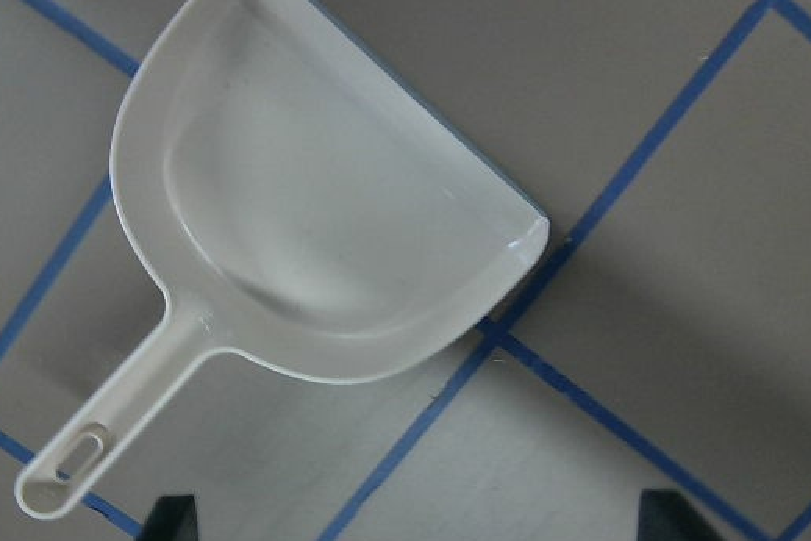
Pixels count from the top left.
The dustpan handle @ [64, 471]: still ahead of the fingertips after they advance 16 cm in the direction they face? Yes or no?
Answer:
yes
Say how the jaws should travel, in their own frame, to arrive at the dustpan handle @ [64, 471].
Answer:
left: 0.181 m / down: 0.093 m / forward: 0.224 m
